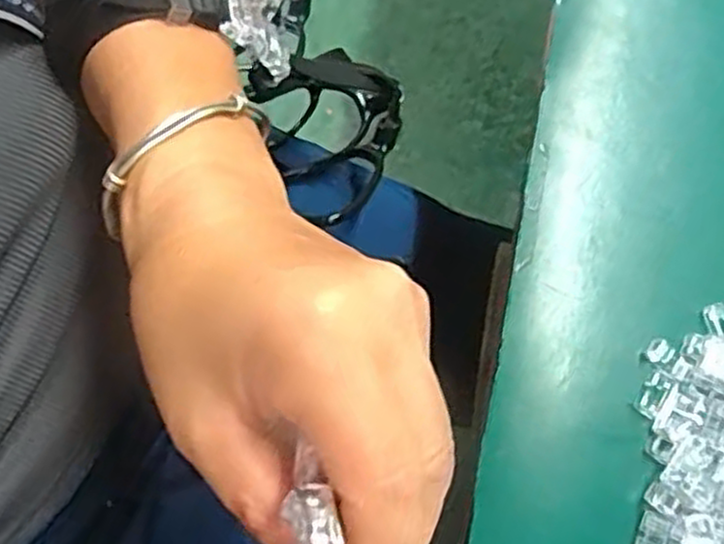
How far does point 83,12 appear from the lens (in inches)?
10.39

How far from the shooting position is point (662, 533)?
0.269 m

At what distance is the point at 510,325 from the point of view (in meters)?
0.288

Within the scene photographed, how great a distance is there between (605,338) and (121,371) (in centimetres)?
20.6

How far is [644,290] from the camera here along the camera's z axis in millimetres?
291

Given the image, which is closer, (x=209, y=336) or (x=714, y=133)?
(x=209, y=336)

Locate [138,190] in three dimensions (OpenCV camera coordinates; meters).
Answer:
(-0.065, -0.024, 0.227)

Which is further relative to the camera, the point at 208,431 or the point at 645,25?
the point at 645,25

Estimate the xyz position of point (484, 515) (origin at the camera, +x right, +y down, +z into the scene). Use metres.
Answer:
(0.043, 0.084, 0.274)

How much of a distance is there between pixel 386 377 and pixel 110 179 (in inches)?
4.26

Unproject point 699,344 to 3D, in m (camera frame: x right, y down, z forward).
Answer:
(0.125, 0.027, 0.279)

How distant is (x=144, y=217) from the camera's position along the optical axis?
0.731 ft

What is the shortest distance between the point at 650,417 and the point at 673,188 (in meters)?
0.092

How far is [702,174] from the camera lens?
30.4cm

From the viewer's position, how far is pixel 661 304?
0.290 meters

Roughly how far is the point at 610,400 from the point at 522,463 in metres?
0.040

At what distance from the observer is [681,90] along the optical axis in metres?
0.310

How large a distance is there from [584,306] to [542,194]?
1.83 inches

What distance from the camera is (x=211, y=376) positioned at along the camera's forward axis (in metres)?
0.191

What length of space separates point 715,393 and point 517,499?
0.265ft

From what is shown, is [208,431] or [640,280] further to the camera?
[640,280]
